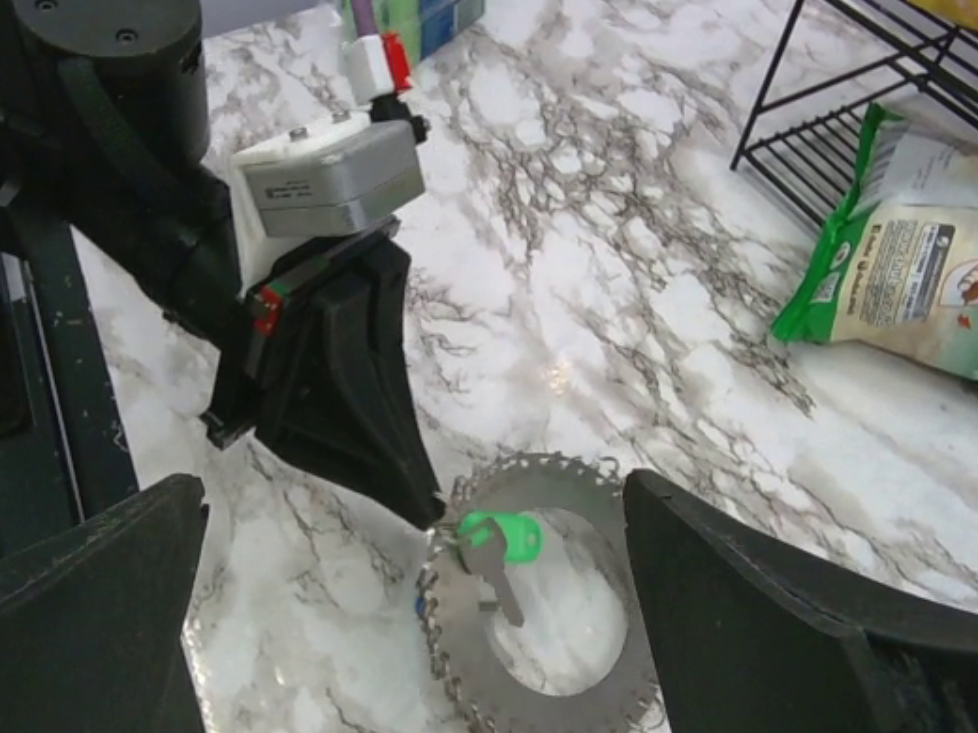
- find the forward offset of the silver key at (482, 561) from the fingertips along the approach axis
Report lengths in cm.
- About 7.7 cm.
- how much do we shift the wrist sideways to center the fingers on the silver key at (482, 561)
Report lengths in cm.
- Right: 2.6 cm.
